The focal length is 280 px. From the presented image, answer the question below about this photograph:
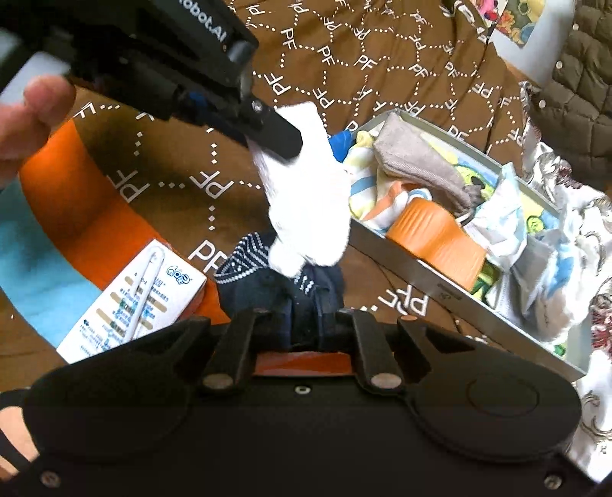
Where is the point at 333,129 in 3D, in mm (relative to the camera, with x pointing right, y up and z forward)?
(27, 141, 331)

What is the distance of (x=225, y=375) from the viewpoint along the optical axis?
0.059 meters

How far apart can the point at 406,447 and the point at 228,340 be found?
0.057 metres

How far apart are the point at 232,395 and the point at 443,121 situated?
0.428 m

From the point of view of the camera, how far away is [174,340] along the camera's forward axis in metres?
0.075

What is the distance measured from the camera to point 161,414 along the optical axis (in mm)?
42

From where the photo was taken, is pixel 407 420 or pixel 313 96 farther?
pixel 313 96

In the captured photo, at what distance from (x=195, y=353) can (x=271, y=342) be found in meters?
0.030

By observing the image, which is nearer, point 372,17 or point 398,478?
point 398,478

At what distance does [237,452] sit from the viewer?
3.7cm

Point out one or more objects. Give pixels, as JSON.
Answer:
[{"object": "grey box", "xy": [416, 281]}, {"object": "white sock", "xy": [306, 199]}, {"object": "white carton", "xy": [134, 298]}, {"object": "navy sock", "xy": [282, 283]}]

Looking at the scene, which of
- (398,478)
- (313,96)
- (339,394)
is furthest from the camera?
(313,96)

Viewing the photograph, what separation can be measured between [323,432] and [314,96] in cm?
36.1

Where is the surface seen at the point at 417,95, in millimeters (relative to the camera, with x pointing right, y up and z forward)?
(159, 223, 366)

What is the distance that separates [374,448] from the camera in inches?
1.53

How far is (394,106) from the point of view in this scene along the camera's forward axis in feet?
1.177

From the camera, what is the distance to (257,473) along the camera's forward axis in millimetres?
34

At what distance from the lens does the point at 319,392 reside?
0.186ft
